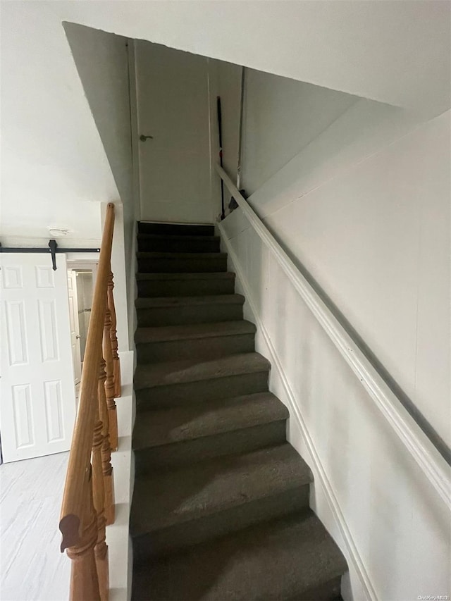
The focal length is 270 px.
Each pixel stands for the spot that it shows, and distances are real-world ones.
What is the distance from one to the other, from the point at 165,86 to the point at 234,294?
8.99 feet

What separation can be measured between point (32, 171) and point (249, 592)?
1.94 meters

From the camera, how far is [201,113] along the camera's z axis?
3258 millimetres

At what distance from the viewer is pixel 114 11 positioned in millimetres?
495

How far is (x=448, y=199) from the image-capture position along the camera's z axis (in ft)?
2.39

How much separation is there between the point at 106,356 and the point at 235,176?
2206 mm

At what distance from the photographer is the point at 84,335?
4.45m

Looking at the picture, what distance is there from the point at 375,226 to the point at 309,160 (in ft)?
1.90

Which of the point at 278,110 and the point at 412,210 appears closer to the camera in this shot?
the point at 412,210

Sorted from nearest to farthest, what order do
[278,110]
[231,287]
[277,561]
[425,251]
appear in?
[425,251], [277,561], [278,110], [231,287]

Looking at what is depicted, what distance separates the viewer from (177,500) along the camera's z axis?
3.79ft

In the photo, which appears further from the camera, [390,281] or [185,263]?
[185,263]

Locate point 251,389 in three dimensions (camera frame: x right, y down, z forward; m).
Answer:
(0.16, 0.57, 1.71)

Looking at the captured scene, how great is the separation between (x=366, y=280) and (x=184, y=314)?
4.31ft

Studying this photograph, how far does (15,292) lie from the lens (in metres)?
2.71

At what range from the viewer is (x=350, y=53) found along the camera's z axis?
1.78ft

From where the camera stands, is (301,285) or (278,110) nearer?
(301,285)

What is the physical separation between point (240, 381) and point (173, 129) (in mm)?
3039

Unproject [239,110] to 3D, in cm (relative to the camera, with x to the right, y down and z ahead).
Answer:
(13, -174, 246)

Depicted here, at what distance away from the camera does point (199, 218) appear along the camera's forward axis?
3.31 m

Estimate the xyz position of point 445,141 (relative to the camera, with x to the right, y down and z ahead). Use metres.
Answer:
(0.60, -0.44, 0.73)

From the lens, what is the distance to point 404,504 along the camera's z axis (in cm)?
87

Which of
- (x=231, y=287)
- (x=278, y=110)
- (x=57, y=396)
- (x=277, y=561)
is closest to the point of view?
(x=277, y=561)
